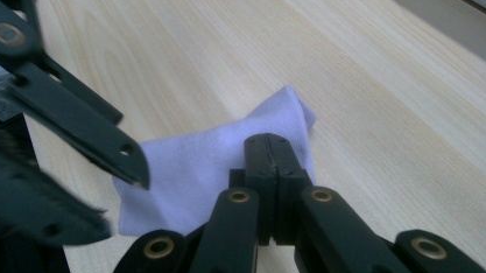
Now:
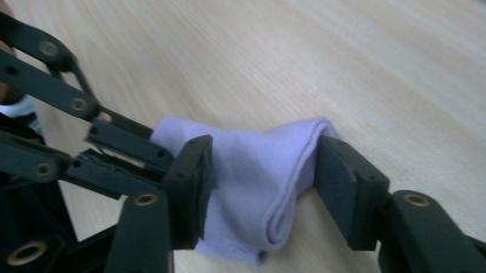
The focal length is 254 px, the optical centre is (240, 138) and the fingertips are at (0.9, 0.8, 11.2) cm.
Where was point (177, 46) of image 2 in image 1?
[187, 33]
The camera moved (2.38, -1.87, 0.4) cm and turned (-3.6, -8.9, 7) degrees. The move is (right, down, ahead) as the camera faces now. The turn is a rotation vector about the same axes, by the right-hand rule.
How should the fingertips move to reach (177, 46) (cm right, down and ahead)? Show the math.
In image 1: (187, 33)
Lens distortion: small
With the camera's turn undone = (187, 33) rotated by (3.6, 8.9, -7) degrees = (213, 22)
Shift in x = 213 - 177 = 36 px
Pixels from centre = 213 - 240 = -27 px
Depth = (focal length * move right - pixels from centre * move ahead) / shift = (254 * 2.38 - (-27) * 0.4) / 36 = (604.52 - (-10.8)) / 36 = 615.32 / 36 = 17.1 cm
Right of the camera = (x - centre x) * depth / focal length = (177 - 240) * 17.1 / 254 = -4.2 cm
Down from the camera = (y - centre y) * depth / focal length = (46 - 138) * 17.1 / 254 = -6.2 cm
Offset = (right, down, depth) - fingertips = (-4.2, -6.2, 17.1) - (0.9, 0.8, 11.2) = (-5.1, -7.0, 5.9) cm
Would closing now pinch that exact spot? no
